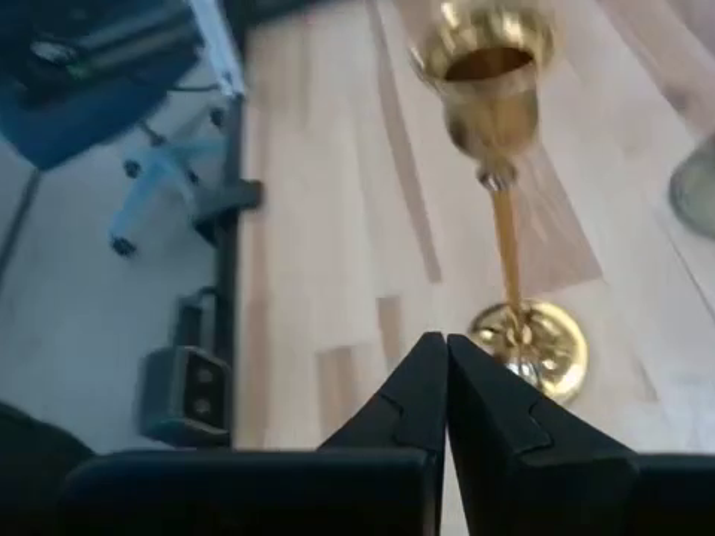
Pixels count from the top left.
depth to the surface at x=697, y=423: 212 mm
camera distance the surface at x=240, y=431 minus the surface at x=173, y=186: -1525 mm
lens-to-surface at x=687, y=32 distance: 332 mm
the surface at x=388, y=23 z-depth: 460 mm
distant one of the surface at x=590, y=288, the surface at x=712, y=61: the surface at x=712, y=61
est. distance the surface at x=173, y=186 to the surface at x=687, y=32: 1745 mm
